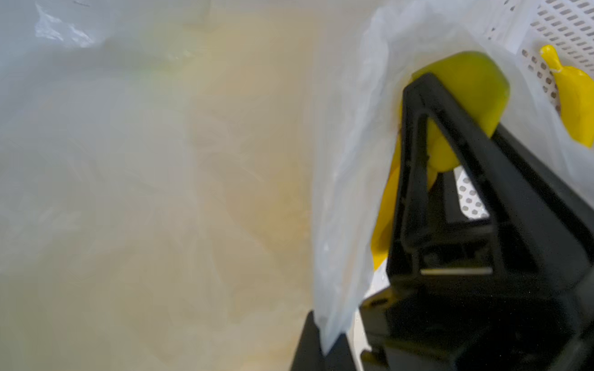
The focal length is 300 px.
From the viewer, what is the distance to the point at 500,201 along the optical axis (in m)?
0.094

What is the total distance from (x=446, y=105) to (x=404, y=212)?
45mm

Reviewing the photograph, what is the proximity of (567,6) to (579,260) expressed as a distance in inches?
11.41

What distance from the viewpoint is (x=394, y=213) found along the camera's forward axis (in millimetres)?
131

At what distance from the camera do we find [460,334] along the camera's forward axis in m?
0.094

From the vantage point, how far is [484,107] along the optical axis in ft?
0.345

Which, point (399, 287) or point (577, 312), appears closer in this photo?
point (577, 312)

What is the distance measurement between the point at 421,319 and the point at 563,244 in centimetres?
5.2

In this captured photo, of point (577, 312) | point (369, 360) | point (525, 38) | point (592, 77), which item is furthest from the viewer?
point (592, 77)

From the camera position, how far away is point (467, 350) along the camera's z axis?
0.286ft

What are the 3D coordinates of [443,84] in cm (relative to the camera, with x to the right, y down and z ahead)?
(5.8, -3.7, 11.1)

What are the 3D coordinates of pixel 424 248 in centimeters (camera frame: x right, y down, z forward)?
(5.2, 2.4, 12.1)

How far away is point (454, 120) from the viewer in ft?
0.344

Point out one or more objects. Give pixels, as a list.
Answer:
- plastic bag (96, 174)

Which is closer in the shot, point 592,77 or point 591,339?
point 591,339

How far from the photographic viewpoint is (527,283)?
8.3 centimetres

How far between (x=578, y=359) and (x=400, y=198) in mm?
70

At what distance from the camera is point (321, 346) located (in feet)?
0.264
